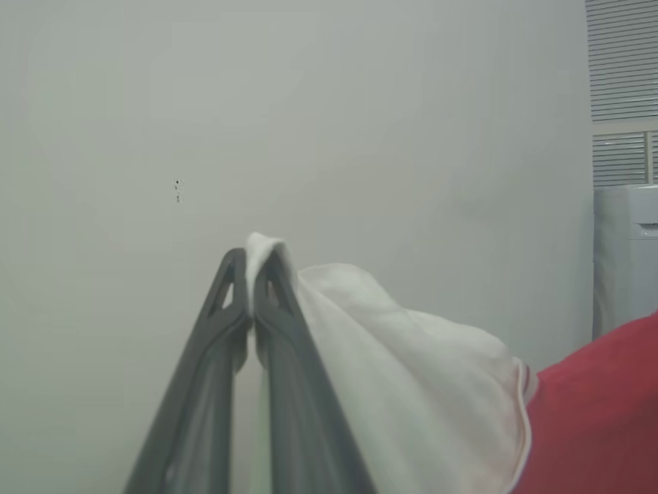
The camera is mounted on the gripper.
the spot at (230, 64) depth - 623mm
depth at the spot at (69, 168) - 497mm
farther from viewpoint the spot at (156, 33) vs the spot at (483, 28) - The spot at (483, 28)
